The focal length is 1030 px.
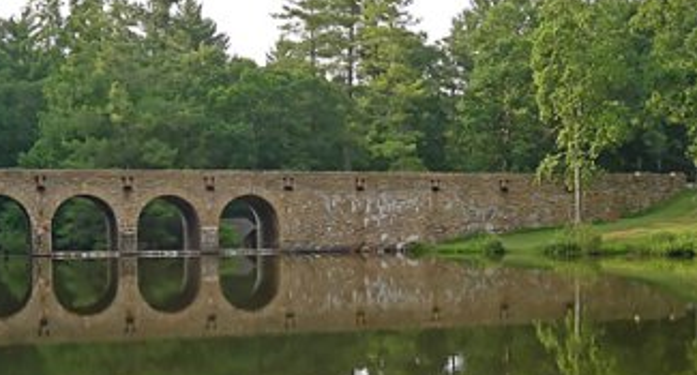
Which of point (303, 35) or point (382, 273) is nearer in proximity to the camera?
point (382, 273)

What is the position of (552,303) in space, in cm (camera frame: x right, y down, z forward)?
(465, 264, 2314)

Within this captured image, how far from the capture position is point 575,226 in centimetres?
4524

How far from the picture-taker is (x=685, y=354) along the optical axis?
14327 mm

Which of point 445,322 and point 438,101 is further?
point 438,101

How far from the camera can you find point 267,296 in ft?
88.8

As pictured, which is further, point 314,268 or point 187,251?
point 187,251

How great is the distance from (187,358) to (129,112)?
151ft

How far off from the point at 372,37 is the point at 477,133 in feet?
40.5

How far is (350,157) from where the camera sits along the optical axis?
63.9 metres

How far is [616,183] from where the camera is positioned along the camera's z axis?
54.8m

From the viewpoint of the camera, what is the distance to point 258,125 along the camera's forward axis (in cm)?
6271

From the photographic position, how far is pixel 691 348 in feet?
49.0

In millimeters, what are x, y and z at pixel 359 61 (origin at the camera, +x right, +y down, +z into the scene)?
(841, -8785, 72902)

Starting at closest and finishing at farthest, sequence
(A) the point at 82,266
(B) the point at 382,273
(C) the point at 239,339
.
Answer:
(C) the point at 239,339 → (B) the point at 382,273 → (A) the point at 82,266

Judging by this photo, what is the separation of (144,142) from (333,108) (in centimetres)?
1116

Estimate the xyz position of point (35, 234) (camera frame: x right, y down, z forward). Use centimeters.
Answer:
(-1458, 227, 5013)

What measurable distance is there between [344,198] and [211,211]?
6.65 metres

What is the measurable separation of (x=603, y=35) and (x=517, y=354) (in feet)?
120

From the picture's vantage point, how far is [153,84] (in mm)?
65023

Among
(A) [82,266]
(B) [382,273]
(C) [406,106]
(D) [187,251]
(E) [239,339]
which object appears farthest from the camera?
(C) [406,106]

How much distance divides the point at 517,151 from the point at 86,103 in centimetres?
2572

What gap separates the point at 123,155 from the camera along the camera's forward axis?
59021 mm
